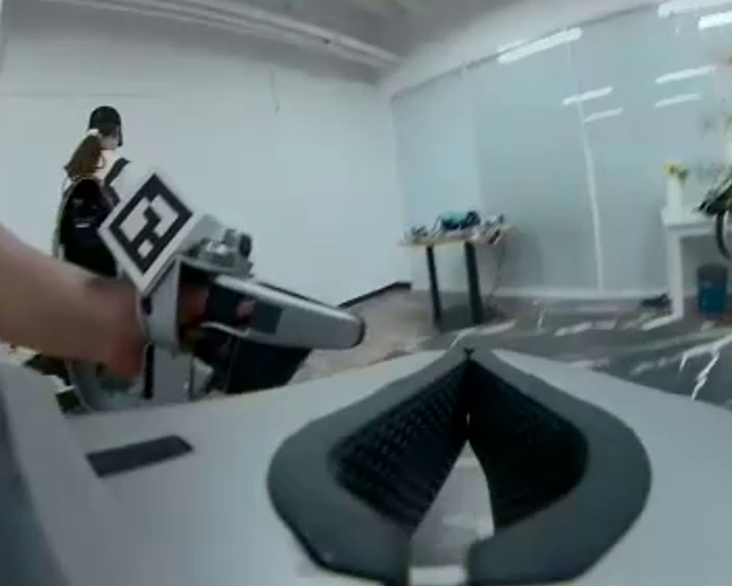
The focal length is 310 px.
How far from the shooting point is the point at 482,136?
2604 mm

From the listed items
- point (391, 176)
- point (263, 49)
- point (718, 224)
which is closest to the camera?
point (718, 224)

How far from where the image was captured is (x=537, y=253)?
8.459 feet

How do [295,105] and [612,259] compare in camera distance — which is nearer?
[612,259]

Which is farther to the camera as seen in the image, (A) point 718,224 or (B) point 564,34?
(B) point 564,34

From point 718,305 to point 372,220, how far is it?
11.163 ft

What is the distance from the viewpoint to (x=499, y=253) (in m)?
2.891

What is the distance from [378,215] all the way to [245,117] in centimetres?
177.0

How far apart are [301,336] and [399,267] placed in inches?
148.09

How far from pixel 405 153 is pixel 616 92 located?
2.413 meters

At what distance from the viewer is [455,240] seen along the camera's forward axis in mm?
2087

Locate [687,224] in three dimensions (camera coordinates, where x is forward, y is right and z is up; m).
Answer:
(0.940, 1.467, 0.223)

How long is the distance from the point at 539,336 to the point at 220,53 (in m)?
3.477

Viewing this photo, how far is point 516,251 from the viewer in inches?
107.81

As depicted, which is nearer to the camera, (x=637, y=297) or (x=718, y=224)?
(x=718, y=224)

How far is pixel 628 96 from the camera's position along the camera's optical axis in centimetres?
146.3

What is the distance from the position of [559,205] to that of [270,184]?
272.6 cm

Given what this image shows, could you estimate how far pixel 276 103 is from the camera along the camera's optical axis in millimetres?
2878

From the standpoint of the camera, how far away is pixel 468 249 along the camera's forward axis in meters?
2.379

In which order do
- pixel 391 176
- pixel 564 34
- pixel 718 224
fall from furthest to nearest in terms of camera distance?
pixel 391 176 > pixel 564 34 > pixel 718 224

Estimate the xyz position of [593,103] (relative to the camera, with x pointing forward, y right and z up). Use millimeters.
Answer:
(1699, 1740, 1449)

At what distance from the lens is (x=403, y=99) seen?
3.227 meters

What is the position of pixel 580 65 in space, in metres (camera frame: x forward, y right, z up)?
(1.645, 1.648, 1.789)
